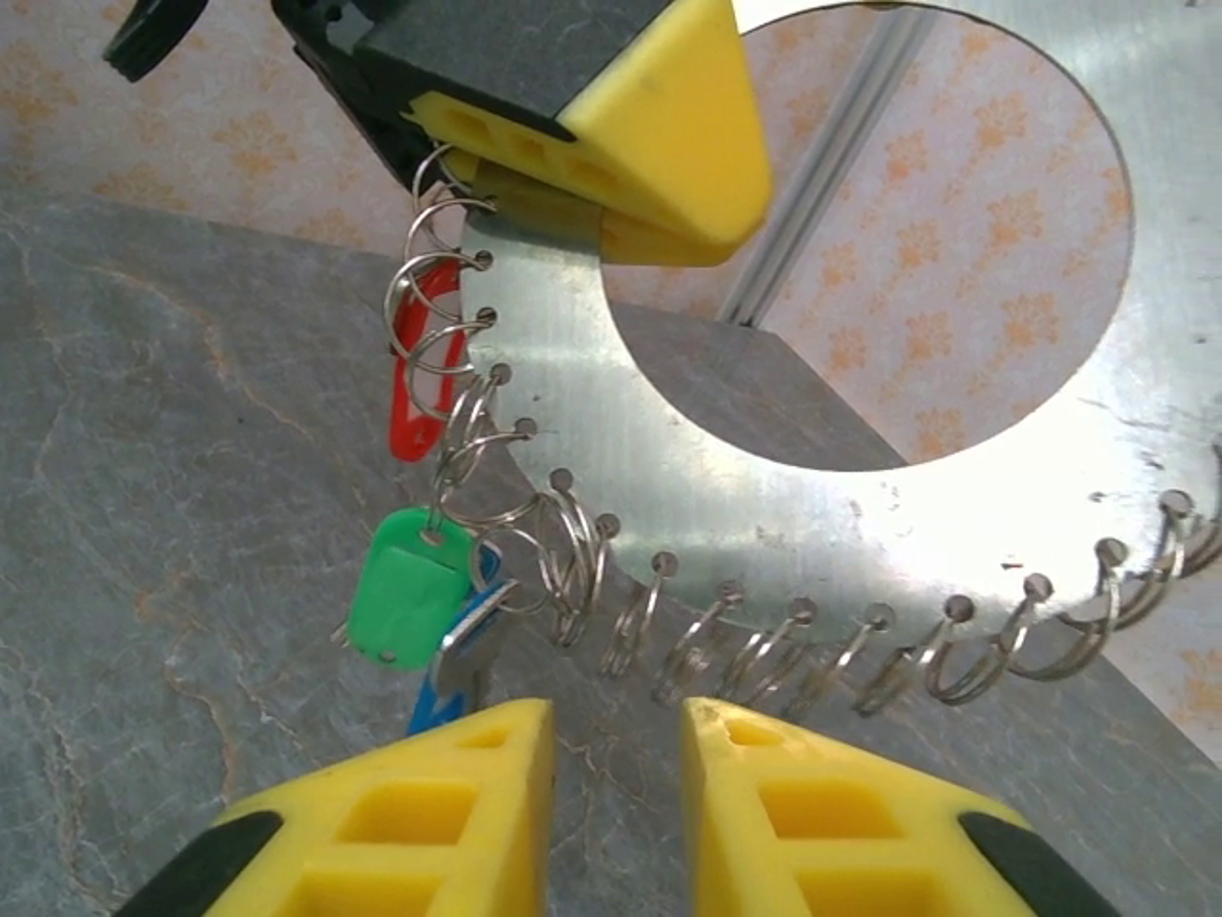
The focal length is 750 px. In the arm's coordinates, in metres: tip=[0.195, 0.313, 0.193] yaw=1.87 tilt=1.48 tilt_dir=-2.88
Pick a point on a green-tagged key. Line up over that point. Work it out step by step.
Green-tagged key: pixel (407, 595)
Spot straight below the gripper: below the picture
Gap right in the picture ≈ -0.030 m
Gap up in the picture ≈ 0.045 m
Picture right, in the arm's axes = (cos(yaw), sin(yaw)) = (cos(1.87), sin(1.87)) = (-0.295, 0.956)
Picture up, in the arm's axes = (-sin(yaw), cos(yaw)) = (-0.956, -0.295)
Move = gap right × picture right + gap up × picture up = -0.030 × (-0.295, 0.956) + 0.045 × (-0.956, -0.295) = (-0.034, -0.042) m
Goal = tip + move = (0.195, 0.313) + (-0.034, -0.042) = (0.161, 0.271) m
Distance to move = √((-0.034)² + (-0.042)²) = 0.054 m
Lined up to begin with (within 0.02 m)? 0.054 ≥ 0.02, so no
